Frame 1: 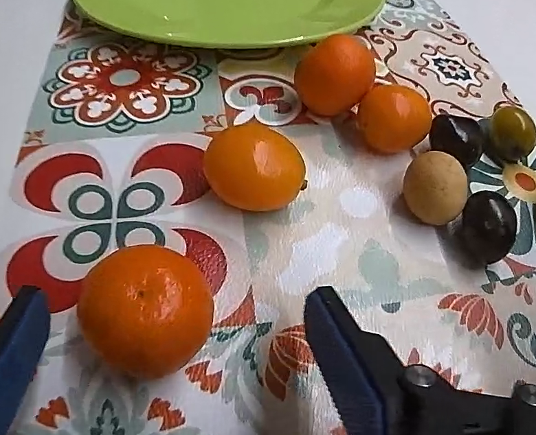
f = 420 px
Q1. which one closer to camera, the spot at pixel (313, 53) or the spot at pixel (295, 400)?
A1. the spot at pixel (295, 400)

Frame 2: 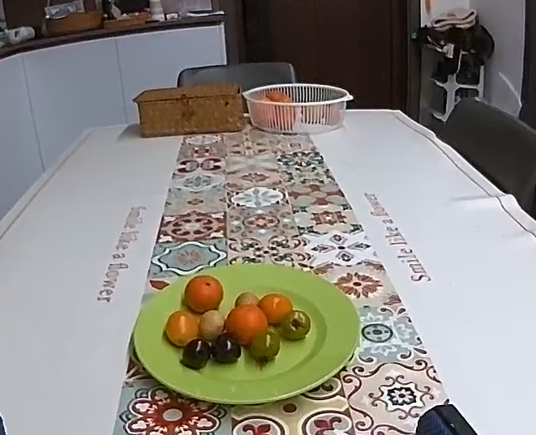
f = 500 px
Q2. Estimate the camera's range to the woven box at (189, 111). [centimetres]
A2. 116.3 cm

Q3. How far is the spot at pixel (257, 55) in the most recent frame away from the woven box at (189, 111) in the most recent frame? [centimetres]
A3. 146.3 cm

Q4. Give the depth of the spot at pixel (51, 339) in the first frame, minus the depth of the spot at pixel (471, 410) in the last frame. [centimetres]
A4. -25.5 cm

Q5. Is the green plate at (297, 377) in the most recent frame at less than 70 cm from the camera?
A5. yes

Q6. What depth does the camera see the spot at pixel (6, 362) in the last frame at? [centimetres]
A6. 44.7 cm

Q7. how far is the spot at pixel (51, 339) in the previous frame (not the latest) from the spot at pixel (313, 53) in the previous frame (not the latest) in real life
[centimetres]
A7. 15.6 cm

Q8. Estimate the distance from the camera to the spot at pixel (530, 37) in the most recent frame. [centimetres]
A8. 176.6 cm

